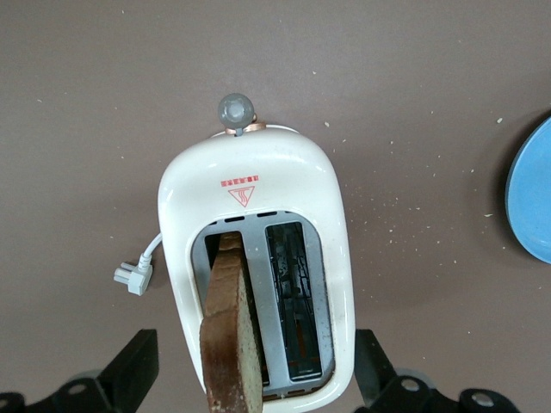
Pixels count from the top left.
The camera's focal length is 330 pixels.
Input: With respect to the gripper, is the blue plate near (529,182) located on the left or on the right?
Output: right
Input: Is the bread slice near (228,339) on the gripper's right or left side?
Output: left
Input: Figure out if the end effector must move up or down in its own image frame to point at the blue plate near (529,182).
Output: up
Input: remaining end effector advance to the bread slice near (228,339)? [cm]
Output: 1.0
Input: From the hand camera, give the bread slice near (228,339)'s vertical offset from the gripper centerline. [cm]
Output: down by 0.7
